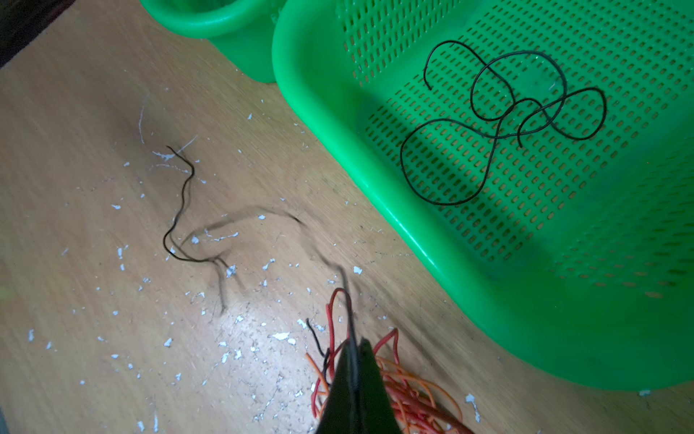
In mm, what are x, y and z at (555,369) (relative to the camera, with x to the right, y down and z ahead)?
(78, 57, 95)

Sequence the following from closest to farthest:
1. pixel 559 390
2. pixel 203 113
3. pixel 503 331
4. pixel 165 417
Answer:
pixel 503 331 → pixel 559 390 → pixel 165 417 → pixel 203 113

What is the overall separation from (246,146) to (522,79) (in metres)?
0.27

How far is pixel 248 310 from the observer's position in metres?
0.21

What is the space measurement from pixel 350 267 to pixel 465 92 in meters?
0.18

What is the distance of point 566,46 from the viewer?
0.725 ft

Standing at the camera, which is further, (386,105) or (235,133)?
(235,133)

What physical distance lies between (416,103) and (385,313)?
7.05 inches

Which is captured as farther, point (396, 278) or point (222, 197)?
point (222, 197)

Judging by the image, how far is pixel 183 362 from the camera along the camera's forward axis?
0.21 metres

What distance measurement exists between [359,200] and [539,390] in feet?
0.61

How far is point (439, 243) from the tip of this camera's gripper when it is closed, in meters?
0.06

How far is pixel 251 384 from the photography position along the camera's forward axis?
0.653ft

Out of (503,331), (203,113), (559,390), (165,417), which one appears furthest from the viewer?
(203,113)

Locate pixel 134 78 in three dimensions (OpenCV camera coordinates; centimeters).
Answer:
(-27.4, -15.7, 30.1)

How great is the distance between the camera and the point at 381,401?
0.218 feet

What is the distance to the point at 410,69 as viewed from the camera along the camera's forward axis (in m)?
0.24

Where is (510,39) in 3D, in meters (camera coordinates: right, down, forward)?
(0.148, -0.155, 0.231)

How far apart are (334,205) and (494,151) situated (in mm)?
142

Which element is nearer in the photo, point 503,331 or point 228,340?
point 503,331

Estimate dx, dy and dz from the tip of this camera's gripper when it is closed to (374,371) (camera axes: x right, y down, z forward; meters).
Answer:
(0.007, -0.004, -0.018)

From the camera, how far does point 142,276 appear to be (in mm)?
236

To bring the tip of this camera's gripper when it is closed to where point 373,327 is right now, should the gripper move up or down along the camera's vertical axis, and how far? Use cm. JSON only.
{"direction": "down", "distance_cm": 3.5}

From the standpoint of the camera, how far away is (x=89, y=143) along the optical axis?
0.29m

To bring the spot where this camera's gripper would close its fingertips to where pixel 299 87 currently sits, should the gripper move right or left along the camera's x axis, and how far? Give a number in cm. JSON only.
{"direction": "left", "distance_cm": 3.1}

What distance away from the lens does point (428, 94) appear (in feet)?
0.75

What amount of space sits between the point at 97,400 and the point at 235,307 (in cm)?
14.2
